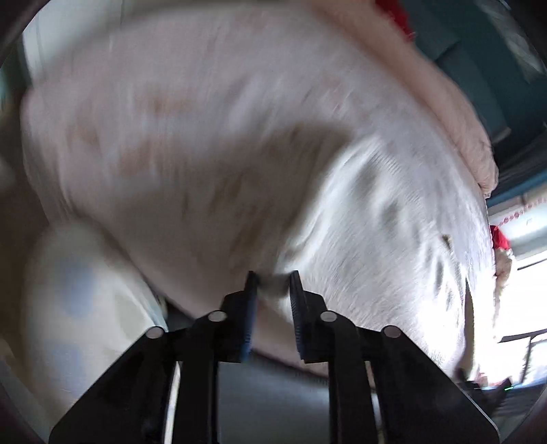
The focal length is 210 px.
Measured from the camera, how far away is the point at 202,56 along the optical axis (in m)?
0.21

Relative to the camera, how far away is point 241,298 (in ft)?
0.28

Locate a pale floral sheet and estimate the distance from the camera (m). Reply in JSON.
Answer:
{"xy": [171, 120], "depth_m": 0.169}

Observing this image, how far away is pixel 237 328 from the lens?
70 mm

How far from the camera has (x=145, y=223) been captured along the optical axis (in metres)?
0.14

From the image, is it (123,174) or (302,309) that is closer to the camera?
(302,309)

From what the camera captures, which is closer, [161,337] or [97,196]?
[161,337]

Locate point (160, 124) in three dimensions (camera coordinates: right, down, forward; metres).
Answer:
(-0.108, -0.098, 0.164)

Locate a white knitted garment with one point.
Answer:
(393,239)

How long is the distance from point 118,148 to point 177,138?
0.191 feet

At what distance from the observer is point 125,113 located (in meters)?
0.15

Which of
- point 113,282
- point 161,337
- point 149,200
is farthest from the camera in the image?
point 149,200

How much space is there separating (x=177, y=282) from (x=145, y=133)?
0.456ft

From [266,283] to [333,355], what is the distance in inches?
2.71

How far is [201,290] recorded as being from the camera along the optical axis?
0.486 feet

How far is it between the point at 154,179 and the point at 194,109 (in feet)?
0.29

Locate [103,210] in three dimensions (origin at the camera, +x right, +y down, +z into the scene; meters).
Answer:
(-0.137, -0.012, 0.127)

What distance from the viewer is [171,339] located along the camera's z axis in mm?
63

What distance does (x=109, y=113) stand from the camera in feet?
0.46
